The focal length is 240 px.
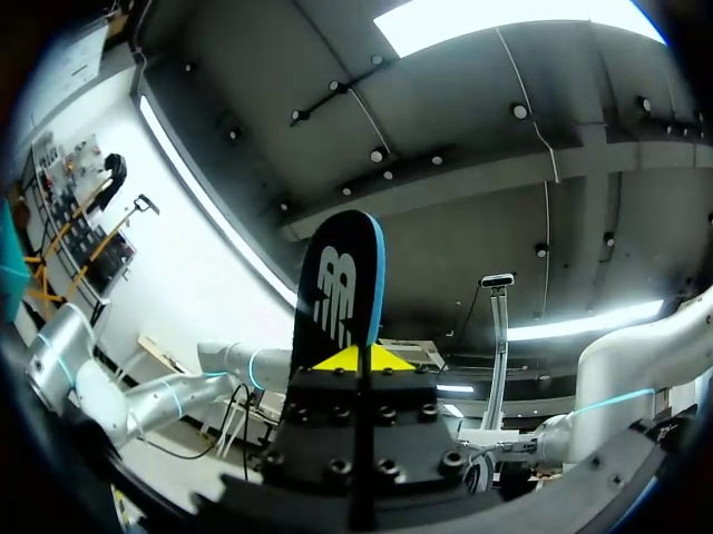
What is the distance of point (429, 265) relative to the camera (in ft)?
9.55

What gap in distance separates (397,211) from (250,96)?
7.216 ft

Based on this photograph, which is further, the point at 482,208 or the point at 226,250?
the point at 226,250

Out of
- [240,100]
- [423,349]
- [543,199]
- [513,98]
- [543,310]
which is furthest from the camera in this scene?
[423,349]

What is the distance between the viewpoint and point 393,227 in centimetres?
271.2

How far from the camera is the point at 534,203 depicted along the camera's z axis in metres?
1.77

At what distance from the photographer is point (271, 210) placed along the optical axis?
305.2 cm

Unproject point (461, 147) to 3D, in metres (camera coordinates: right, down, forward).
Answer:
(0.887, -1.017, 1.771)

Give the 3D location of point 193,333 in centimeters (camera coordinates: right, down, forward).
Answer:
(-206.3, 87.5, 223.8)

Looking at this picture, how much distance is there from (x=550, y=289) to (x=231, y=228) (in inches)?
163.47

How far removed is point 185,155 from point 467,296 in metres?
4.18

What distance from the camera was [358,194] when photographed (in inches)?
89.54

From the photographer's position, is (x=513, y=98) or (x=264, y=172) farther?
(x=264, y=172)

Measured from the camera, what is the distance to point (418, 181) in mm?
1859

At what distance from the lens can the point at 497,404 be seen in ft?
1.73

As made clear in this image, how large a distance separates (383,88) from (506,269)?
2.40m

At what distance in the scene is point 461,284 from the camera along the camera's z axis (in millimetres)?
2916

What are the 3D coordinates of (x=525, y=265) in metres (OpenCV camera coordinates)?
(1.946, 0.040, 2.307)

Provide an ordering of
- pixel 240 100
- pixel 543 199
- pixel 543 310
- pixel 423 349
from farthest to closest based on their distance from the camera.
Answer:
1. pixel 423 349
2. pixel 543 310
3. pixel 240 100
4. pixel 543 199

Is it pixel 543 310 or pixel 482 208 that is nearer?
pixel 482 208

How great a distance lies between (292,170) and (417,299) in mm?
2534

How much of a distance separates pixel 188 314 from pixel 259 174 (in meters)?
2.06

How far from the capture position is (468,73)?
1.25 m
